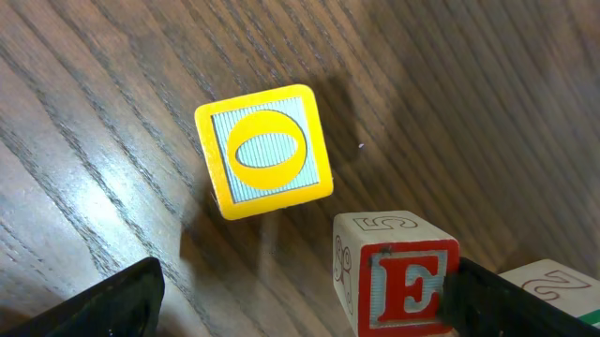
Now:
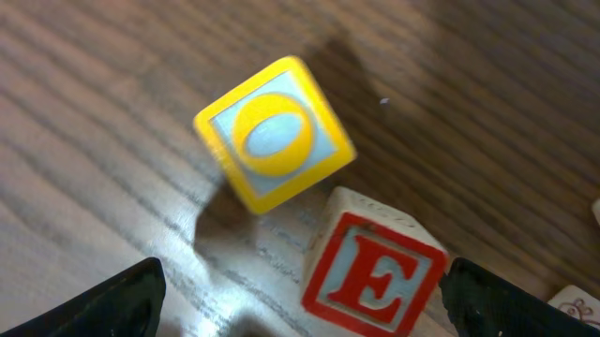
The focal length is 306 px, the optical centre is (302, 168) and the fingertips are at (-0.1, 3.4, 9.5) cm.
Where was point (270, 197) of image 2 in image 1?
[244, 207]
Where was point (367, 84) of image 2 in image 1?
[353, 127]
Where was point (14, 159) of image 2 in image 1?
out of view
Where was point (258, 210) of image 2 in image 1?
[228, 216]
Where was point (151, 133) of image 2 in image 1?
[125, 98]
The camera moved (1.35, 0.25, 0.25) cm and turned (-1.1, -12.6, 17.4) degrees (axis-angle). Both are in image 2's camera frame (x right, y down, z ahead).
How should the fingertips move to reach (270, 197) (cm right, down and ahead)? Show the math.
Same point in image 1: (244, 207)
Lens distortion: small
Without the rotation = (244, 207) rotated by (1.1, 12.6, -17.4) degrees = (324, 206)
Shift in x = 324 - 270 = 54 px
Pixels from centre = 324 - 302 = 22 px
Depth = (focal length * move right - pixels from centre * move ahead) / shift = (306 * 1.35 - 22 * 0.25) / 54 = (413.1 - 5.5) / 54 = 407.6 / 54 = 7.5 cm
Right of the camera = (x - centre x) * depth / focal length = (270 - 302) * 7.5 / 306 = -0.8 cm
Down from the camera = (y - centre y) * depth / focal length = (197 - 168) * 7.5 / 306 = 0.7 cm
From the fingertips = (right, down, depth) - fingertips = (-0.8, 0.7, 7.5) - (-0.1, 3.4, 9.5) = (-0.7, -2.7, -2.0) cm
Would the fingertips close on that exact spot? no
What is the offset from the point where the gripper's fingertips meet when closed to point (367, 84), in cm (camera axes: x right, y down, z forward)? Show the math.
Same point in image 1: (353, 127)
Lens distortion: small
Without the rotation = (353, 127) rotated by (1.1, 12.6, -17.4) degrees = (408, 94)
Shift in x = 408 - 367 = 41 px
Pixels from centre = 408 - 302 = 106 px
Depth = (focal length * move right - pixels from centre * move ahead) / shift = (306 * 1.35 - 106 * 0.25) / 41 = (413.1 - 26.5) / 41 = 386.6 / 41 = 9.4 cm
Right of the camera = (x - centre x) * depth / focal length = (367 - 302) * 9.4 / 306 = 2.0 cm
Down from the camera = (y - centre y) * depth / focal length = (84 - 168) * 9.4 / 306 = -2.6 cm
From the fingertips = (right, down, depth) - fingertips = (2.0, -2.6, 9.4) - (-0.1, 3.4, 9.5) = (2.1, -6.0, -0.1) cm
Would the fingertips close on that exact spot? no
